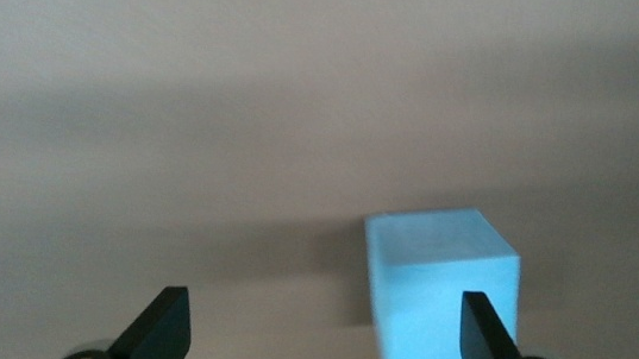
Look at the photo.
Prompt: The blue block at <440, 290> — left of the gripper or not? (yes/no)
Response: no

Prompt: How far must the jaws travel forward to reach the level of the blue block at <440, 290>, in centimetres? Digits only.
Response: 2.9

